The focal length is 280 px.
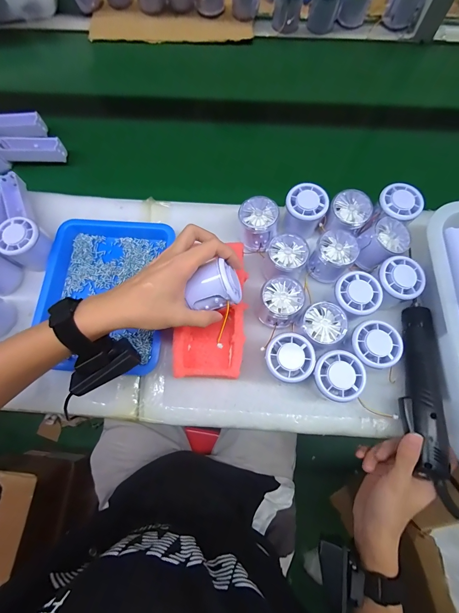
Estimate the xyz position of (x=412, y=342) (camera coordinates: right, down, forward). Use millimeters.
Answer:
(238, 46, 367)

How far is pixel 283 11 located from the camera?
534 millimetres

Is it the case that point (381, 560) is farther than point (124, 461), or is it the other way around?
point (124, 461)

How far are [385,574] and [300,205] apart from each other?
439 mm

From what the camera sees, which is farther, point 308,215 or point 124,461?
point 124,461

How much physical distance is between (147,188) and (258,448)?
0.687 m

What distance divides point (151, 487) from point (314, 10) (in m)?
0.932

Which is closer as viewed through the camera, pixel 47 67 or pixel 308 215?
pixel 308 215

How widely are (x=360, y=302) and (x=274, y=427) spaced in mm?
192

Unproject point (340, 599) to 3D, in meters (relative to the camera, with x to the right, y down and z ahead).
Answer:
(0.117, 0.307, 0.295)

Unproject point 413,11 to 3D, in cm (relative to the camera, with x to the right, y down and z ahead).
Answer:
(35.2, -56.3, 53.8)

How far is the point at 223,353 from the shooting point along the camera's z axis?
375 mm

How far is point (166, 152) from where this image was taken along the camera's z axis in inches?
28.79

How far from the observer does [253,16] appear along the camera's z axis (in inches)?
22.32

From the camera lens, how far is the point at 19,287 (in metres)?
0.420

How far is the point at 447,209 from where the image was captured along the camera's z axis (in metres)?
0.351

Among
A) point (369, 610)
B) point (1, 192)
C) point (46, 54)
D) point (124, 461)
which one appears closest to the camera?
point (369, 610)

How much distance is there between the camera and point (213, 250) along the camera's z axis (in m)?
0.298

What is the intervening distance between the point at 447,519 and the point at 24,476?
0.945m

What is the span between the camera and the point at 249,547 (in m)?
0.364

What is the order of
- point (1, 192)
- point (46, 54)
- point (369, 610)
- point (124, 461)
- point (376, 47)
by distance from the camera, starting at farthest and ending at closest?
point (46, 54)
point (376, 47)
point (124, 461)
point (1, 192)
point (369, 610)

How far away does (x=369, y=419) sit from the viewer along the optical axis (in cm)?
36.5
